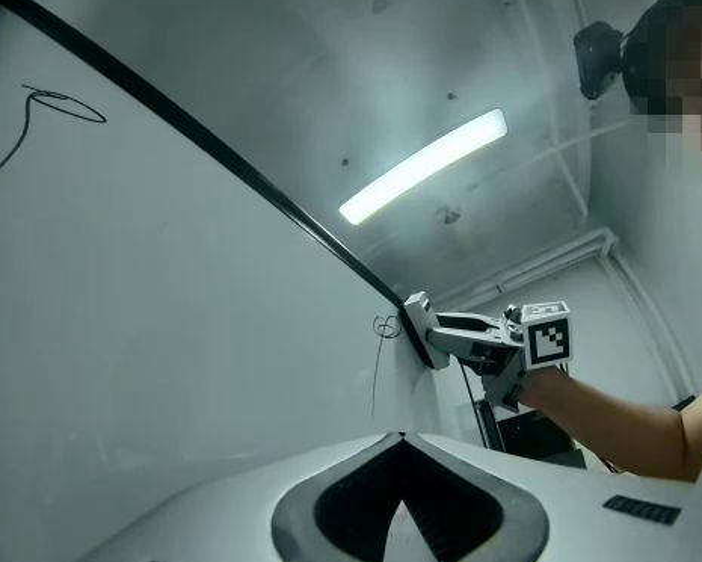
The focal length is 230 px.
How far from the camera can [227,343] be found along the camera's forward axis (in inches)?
4.12

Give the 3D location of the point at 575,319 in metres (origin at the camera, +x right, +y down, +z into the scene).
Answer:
(2.280, 0.316, 1.616)

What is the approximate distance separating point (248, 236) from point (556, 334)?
0.316 meters

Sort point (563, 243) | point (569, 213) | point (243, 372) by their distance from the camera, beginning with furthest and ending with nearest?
point (569, 213) > point (563, 243) > point (243, 372)

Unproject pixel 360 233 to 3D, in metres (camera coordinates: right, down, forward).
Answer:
(0.096, -0.551, 2.658)

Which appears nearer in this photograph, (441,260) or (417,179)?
(417,179)

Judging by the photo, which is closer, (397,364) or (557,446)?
(397,364)

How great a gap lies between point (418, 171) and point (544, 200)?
1.919m

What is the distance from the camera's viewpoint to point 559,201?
1.988 m

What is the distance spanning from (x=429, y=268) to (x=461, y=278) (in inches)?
17.11

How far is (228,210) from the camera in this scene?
0.144 m

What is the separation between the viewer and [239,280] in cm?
12.9

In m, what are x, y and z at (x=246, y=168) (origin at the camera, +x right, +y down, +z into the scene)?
(-0.082, -0.088, 0.171)

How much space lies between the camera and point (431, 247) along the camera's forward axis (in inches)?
103.60

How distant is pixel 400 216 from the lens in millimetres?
2236

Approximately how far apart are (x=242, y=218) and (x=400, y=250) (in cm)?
264.2

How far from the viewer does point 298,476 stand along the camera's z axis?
6.2cm

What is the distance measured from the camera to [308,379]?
13.2 centimetres

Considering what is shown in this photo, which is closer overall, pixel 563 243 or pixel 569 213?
pixel 563 243

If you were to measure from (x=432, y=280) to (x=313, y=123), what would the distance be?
220.2 centimetres

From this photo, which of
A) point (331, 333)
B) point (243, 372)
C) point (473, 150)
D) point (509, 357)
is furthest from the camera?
point (473, 150)

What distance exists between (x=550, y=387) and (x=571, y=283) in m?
2.658

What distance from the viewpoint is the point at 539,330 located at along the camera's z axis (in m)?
0.201
